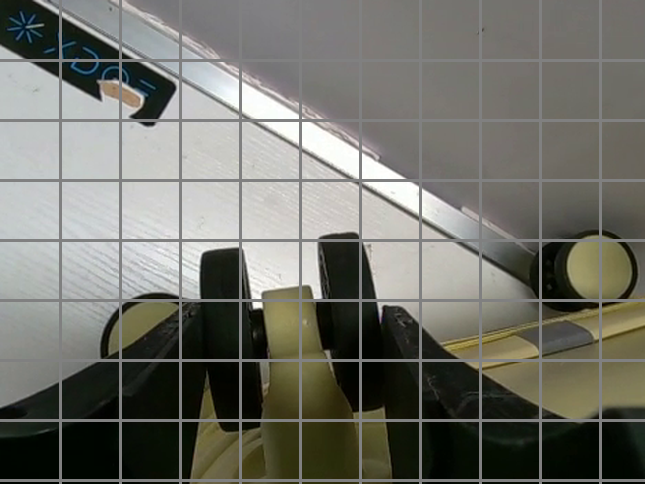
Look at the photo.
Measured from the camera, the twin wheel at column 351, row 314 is 140mm away.
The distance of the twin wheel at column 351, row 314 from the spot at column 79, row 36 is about 275mm.
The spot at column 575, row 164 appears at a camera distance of 314mm.
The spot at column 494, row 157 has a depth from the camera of 337mm.
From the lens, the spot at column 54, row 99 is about 310mm away.
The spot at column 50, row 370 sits 286mm from the camera.
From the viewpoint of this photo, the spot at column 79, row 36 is 320mm away.
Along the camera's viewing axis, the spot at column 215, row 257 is 146mm out.
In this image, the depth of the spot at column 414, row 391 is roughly 87mm.
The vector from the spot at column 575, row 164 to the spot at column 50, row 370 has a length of 316mm.
